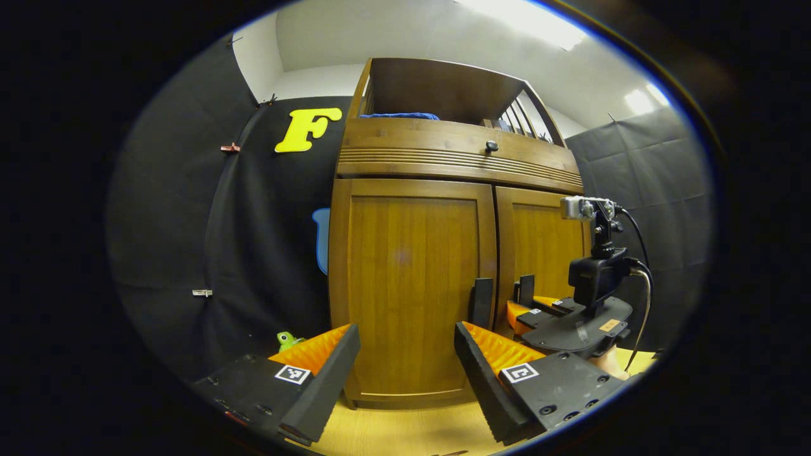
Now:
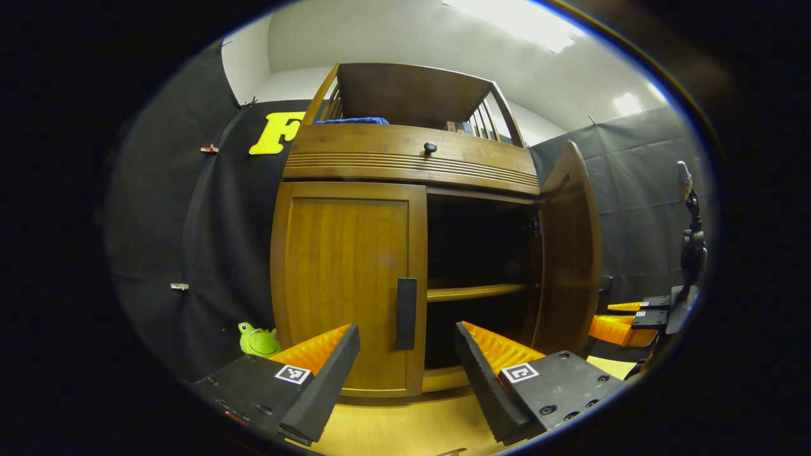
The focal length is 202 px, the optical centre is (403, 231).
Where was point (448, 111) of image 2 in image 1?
[482, 108]
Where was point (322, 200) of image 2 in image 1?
[386, 198]
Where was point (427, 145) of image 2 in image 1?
[488, 144]
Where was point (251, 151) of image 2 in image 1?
[276, 149]
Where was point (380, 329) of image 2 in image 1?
[448, 332]
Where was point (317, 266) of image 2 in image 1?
[384, 270]
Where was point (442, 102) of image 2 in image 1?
[477, 99]
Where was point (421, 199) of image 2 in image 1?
[488, 198]
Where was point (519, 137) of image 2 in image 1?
[559, 136]
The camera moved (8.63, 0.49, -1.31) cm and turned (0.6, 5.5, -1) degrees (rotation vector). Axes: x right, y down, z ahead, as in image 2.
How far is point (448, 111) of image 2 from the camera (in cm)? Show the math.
Match in image 1: (482, 108)
Lens distortion: too large to triangulate
Depth by eye ~ 71.5 cm
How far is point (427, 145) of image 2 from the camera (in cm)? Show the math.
Match in image 1: (488, 144)
Lens distortion: too large to triangulate
Depth by eye ~ 36.1 cm
